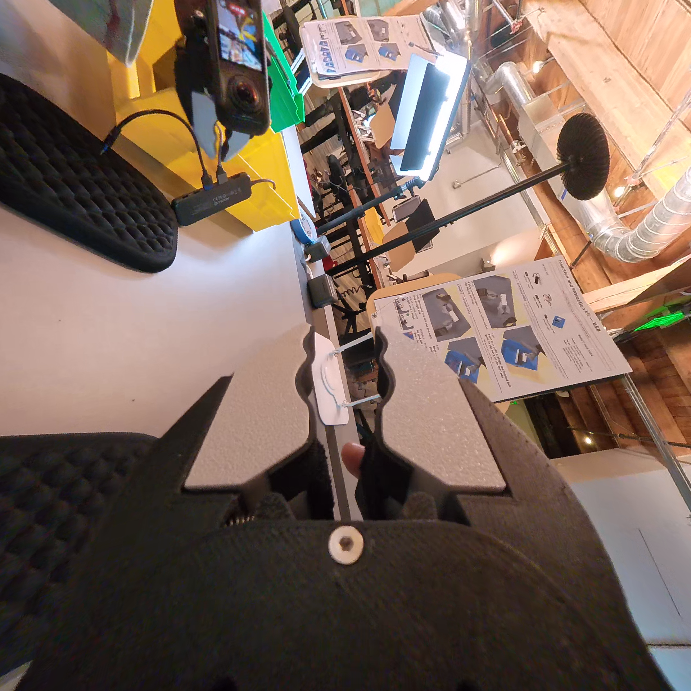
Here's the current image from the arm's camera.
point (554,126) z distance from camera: 314 centimetres
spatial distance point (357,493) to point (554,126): 442 centimetres
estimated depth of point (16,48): 27 centimetres
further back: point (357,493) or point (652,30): point (652,30)
